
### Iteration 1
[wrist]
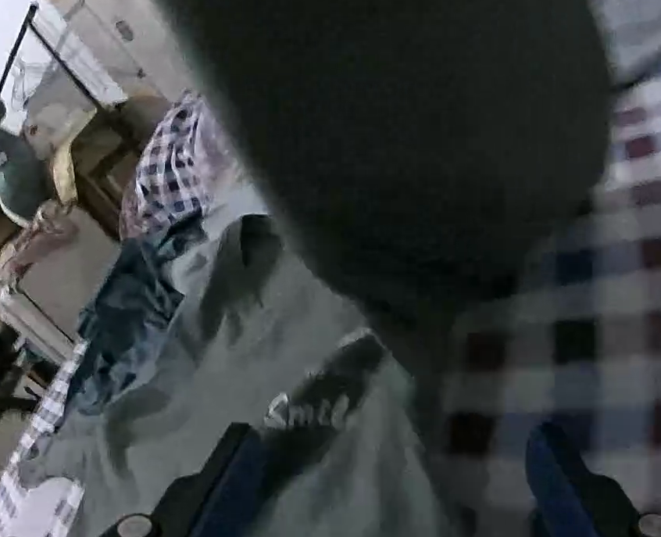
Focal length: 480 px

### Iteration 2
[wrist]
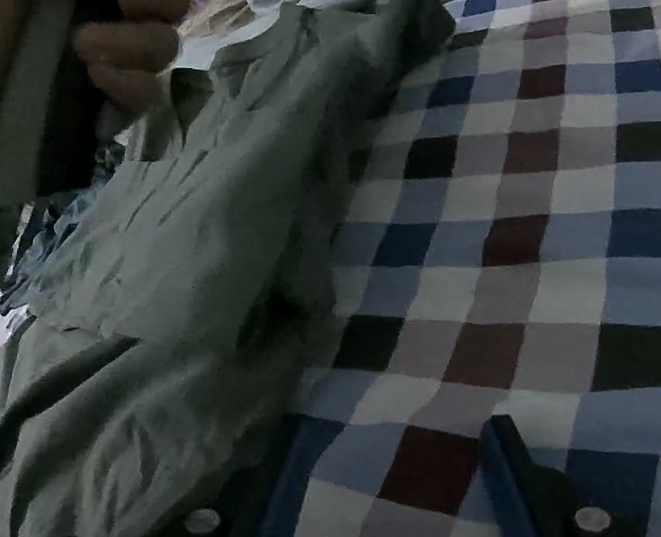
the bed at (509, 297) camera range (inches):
6
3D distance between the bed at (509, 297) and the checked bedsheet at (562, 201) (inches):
2
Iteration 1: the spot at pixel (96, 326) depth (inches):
25
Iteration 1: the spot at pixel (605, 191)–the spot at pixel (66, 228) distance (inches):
61
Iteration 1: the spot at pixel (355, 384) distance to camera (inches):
9
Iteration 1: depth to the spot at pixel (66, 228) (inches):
55
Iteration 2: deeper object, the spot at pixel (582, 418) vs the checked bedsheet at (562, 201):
checked bedsheet at (562, 201)
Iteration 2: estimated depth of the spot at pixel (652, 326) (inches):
5
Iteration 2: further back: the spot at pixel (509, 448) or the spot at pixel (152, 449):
spot at pixel (152, 449)
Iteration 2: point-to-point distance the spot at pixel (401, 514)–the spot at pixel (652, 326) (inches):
4
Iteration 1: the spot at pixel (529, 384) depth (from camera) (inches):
8
